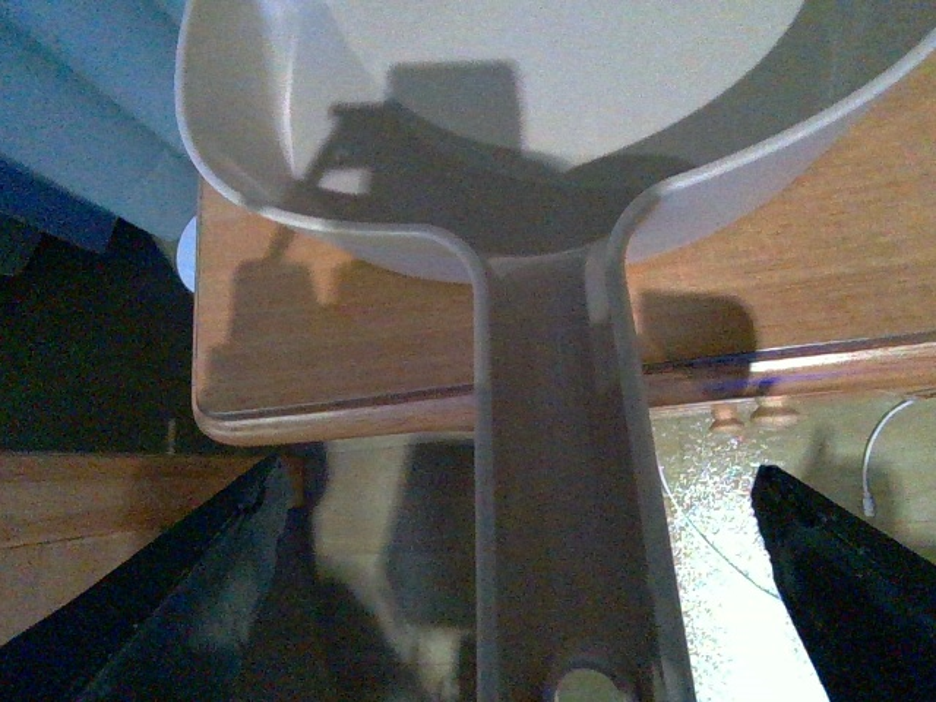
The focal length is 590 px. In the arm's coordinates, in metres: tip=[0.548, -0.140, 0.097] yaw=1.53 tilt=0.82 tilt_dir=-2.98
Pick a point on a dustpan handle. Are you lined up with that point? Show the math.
Dustpan handle: pixel (549, 484)
Going straight down, the gripper lands at: (518, 482)
Gap right in the image ≈ 0.005 m
Gap up in the image ≈ -0.001 m
Image right, in the arm's axes = (cos(yaw), sin(yaw)) = (cos(1.53), sin(1.53)) = (0.041, 0.999)
Image up, in the arm's axes = (-sin(yaw), cos(yaw)) = (-0.999, 0.041)
Move = gap right × image right + gap up × image up = 0.005 × (0.041, 0.999) + (-0.001) × (-0.999, 0.041) = (0.001, 0.005) m
New position = tip + move = (0.548, -0.140) + (0.001, 0.005) = (0.549, -0.135) m
Length of the move = √(0.001² + 0.005²) = 0.005 m
Lined up (within 0.02 m)? 0.005 < 0.02, so yes
